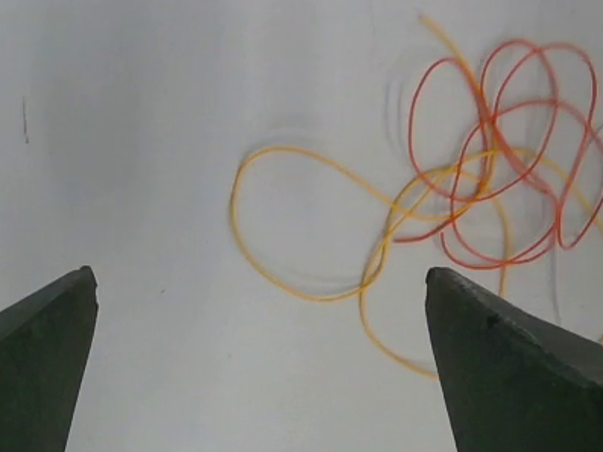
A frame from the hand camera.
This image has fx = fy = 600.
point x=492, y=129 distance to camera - 363 mm.
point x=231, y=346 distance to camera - 356 mm.
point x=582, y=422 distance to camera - 79 mm.
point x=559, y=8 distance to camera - 360 mm.
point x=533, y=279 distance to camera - 379 mm.
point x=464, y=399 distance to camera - 124 mm.
